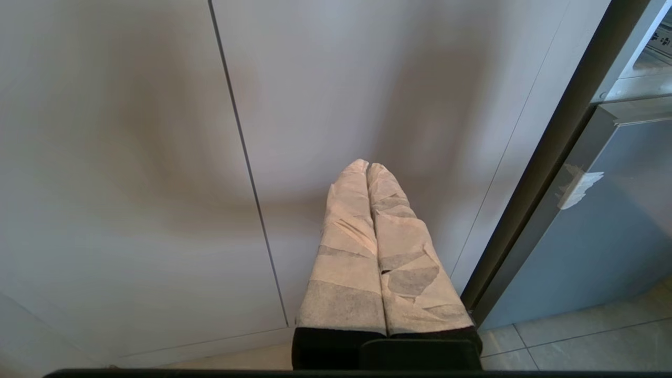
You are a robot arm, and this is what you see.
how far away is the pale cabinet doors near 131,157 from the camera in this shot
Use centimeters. 44.6 centimeters
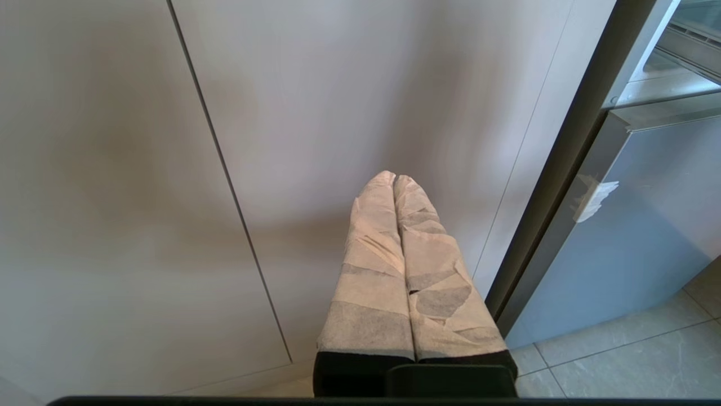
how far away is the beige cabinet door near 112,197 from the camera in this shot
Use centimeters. 43.3 centimeters
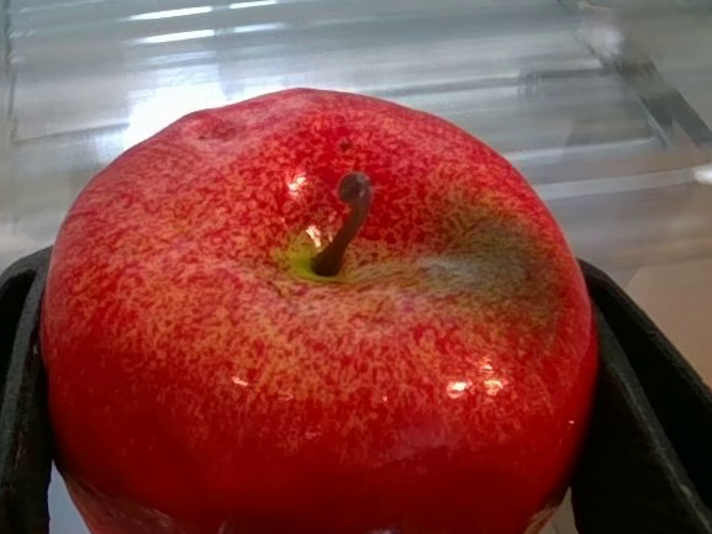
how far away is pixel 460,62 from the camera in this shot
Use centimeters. 50.9 centimeters
